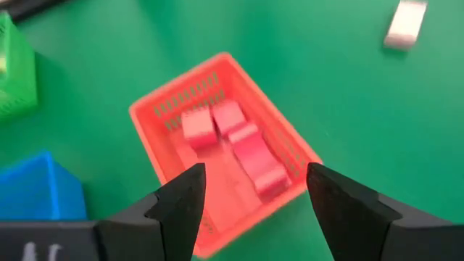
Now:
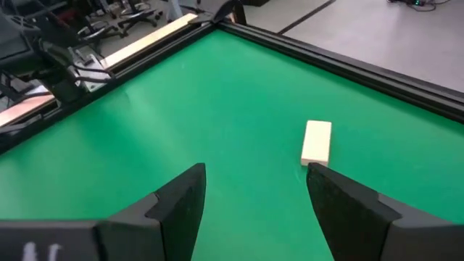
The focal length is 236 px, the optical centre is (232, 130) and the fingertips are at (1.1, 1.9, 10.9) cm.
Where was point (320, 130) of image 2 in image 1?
[411, 13]
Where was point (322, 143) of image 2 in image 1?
[413, 23]
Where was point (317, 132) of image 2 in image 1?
[409, 14]
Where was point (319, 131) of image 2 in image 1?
[411, 14]
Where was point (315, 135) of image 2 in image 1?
[407, 15]
